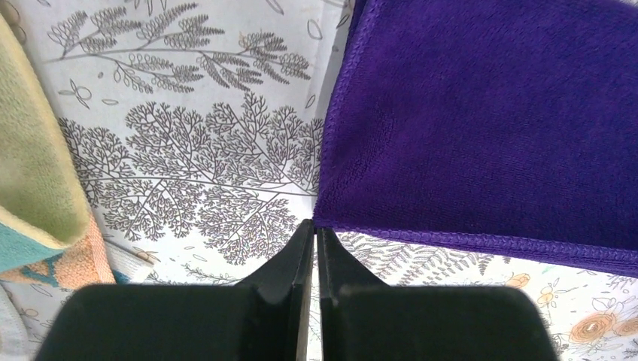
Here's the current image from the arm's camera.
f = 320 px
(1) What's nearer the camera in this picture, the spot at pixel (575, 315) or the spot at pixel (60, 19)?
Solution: the spot at pixel (60, 19)
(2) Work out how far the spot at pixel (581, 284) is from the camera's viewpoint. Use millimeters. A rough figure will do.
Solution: 252 mm
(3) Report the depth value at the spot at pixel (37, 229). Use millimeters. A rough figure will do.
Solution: 148 mm
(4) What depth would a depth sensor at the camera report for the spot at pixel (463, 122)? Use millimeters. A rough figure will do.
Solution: 162 mm
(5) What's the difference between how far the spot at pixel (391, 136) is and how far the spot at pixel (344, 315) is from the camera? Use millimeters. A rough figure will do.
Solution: 123 mm
